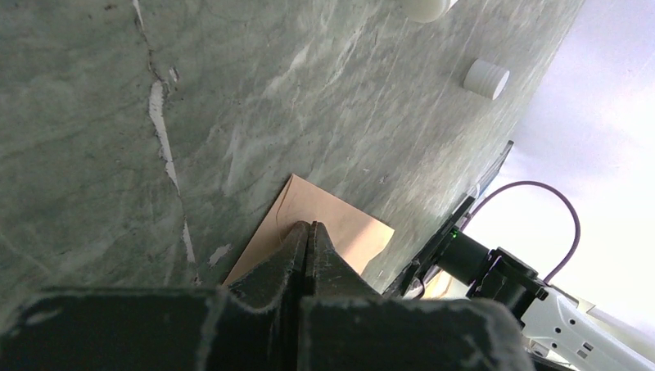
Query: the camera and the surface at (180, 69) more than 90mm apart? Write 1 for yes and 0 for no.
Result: 0
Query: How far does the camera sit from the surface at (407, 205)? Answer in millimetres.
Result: approximately 282mm
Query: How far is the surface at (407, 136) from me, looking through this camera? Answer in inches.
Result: approximately 7.8in
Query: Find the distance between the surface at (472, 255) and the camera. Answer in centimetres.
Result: approximately 49.4cm
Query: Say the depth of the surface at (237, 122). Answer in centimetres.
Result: approximately 9.1cm
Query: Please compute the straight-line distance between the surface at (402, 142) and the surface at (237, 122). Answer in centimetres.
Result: approximately 12.3cm
